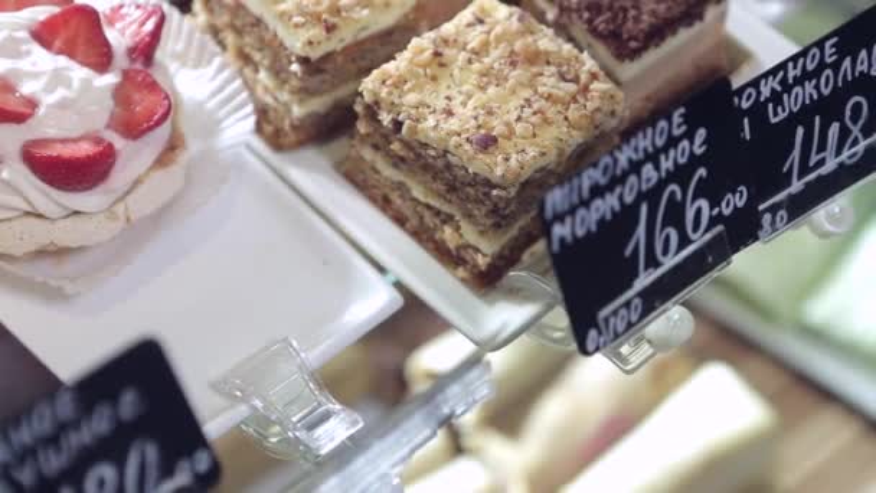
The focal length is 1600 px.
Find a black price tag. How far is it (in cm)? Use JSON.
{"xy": [651, 219], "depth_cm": 49.1}
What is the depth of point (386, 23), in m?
0.609
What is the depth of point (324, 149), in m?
0.627
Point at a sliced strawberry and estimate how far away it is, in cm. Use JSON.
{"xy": [69, 162], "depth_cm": 53.8}
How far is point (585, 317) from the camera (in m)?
0.486
